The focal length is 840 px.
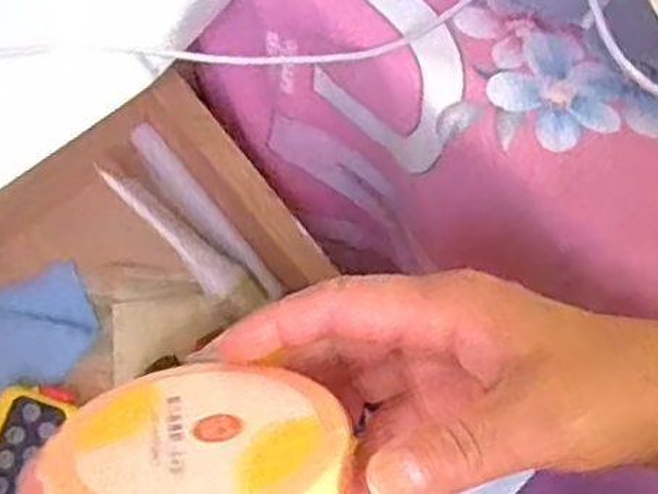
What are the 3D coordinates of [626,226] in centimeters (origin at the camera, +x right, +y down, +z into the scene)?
(11.3, -0.8, 31.9)

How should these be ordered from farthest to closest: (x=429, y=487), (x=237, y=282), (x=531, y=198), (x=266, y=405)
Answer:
1. (x=237, y=282)
2. (x=531, y=198)
3. (x=266, y=405)
4. (x=429, y=487)

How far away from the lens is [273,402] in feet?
0.785

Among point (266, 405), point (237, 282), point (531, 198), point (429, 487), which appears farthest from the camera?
point (237, 282)

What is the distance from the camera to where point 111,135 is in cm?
48.6

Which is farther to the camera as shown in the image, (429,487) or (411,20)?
(411,20)

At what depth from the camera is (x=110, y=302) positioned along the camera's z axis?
0.490 meters

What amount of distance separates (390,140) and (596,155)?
91 mm

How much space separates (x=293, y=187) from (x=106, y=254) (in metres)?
0.130

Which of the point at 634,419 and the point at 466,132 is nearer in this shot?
the point at 634,419

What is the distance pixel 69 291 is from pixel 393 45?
0.250 meters

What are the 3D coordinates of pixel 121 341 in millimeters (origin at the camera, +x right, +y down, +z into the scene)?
(-121, 55, 486)

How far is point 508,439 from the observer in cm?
21.5

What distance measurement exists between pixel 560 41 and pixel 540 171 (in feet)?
0.205

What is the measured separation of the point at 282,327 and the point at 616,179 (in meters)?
0.154

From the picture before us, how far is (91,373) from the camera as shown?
47.9cm

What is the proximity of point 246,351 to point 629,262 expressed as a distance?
15.1cm

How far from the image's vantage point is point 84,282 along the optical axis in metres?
0.492

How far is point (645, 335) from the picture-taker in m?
0.240

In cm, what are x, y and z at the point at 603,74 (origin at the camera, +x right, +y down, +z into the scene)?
(11.2, -7.0, 34.3)

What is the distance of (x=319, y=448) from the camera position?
219 mm

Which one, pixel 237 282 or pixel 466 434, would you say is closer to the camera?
pixel 466 434

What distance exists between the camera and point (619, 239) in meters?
0.317
